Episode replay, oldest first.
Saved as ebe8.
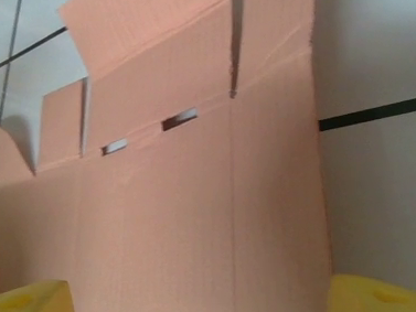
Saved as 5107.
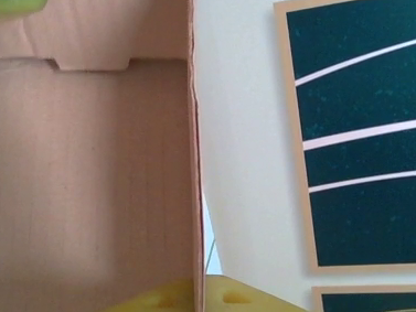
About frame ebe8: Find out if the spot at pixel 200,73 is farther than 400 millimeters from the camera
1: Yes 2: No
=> 2
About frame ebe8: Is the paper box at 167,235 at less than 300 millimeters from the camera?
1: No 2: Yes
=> 2
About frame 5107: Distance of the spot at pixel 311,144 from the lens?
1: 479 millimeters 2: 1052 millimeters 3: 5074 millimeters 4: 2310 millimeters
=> 1
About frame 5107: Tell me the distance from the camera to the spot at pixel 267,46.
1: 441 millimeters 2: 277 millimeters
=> 1
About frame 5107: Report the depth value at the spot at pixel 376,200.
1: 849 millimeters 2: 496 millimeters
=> 2
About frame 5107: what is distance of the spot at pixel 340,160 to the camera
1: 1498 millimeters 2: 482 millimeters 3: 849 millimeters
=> 2
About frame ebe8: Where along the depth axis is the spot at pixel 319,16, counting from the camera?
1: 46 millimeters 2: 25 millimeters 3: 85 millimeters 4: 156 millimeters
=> 4
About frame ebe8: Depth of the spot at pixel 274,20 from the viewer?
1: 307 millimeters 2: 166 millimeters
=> 2
